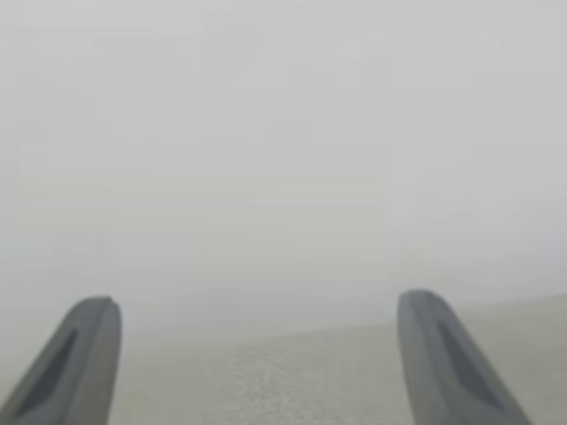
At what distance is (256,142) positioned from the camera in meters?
0.593

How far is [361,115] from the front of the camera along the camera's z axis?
2.040ft

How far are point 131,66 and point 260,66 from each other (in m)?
0.103

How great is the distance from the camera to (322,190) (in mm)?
627

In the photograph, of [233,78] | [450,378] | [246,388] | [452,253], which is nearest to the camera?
[450,378]

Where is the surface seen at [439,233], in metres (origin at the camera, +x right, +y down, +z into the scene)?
(0.153, 0.020, 0.691)

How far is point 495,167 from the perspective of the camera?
693 millimetres

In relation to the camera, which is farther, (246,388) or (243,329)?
(243,329)

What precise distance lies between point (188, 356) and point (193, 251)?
17.7 cm

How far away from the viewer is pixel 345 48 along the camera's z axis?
1.959 feet

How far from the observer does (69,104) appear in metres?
0.530

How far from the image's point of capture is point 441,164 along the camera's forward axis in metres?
0.667

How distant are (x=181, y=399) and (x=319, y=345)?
0.350ft

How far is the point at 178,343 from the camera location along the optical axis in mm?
616

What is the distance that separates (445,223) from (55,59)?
38.6 cm

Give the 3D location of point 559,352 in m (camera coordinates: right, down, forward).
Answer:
(0.174, 0.088, 0.436)

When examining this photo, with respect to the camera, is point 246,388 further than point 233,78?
No

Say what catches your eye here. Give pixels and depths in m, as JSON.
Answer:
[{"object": "white wall", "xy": [237, 30], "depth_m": 0.560}]
